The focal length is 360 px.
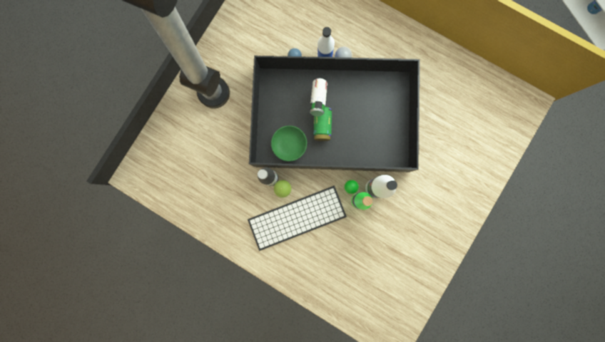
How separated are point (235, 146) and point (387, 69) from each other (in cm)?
66.4

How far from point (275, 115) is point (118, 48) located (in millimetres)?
1351

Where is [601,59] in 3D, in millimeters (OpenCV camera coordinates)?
(907, -339, 1086)

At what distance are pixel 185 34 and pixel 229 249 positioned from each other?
30.86 inches

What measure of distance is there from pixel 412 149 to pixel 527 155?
111.4 cm

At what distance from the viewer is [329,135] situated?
1.347m

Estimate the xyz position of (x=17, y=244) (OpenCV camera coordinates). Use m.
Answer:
(-1.652, 0.428, 2.076)

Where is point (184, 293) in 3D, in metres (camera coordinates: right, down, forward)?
(-0.667, 0.691, 2.024)

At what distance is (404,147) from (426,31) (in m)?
0.471

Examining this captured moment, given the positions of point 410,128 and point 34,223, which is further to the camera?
point 34,223

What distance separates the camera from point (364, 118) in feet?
4.574

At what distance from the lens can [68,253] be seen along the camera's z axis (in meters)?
2.063

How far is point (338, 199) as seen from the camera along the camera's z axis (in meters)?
1.361

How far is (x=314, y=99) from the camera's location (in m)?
1.295

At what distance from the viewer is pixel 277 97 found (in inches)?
55.58

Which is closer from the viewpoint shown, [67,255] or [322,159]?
[322,159]

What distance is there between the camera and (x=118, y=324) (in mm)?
2021

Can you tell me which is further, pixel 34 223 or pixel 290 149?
pixel 34 223

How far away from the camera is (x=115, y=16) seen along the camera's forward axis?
2.169 metres

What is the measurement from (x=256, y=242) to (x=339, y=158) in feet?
1.486

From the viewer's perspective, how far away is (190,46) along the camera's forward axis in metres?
1.018
